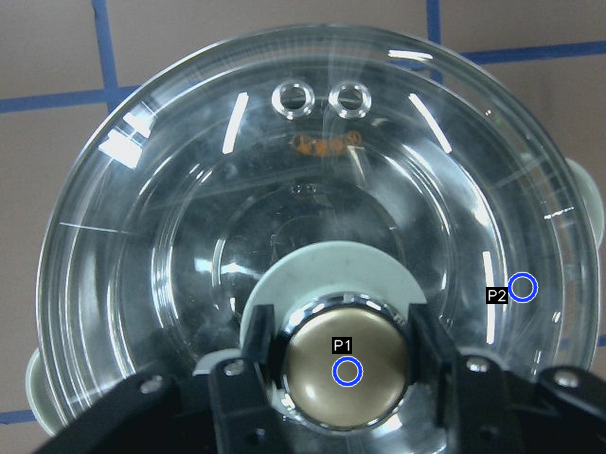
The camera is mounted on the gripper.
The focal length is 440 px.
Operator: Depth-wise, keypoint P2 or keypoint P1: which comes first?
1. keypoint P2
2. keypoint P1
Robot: 2.
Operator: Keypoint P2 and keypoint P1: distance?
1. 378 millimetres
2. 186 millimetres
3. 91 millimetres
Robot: 3.
